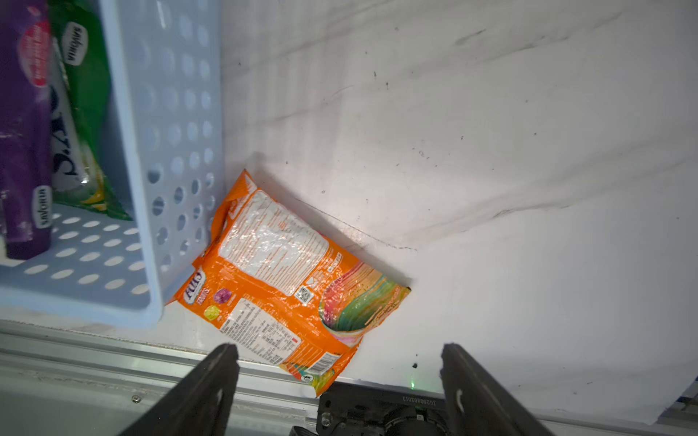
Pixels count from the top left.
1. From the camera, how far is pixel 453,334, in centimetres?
About 21.4 cm
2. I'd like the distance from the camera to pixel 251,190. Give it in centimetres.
About 15.9 cm
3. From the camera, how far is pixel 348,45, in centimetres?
About 14.6 cm
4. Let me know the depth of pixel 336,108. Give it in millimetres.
About 158 mm
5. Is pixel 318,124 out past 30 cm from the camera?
No
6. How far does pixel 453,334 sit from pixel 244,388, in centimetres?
About 22.0 cm
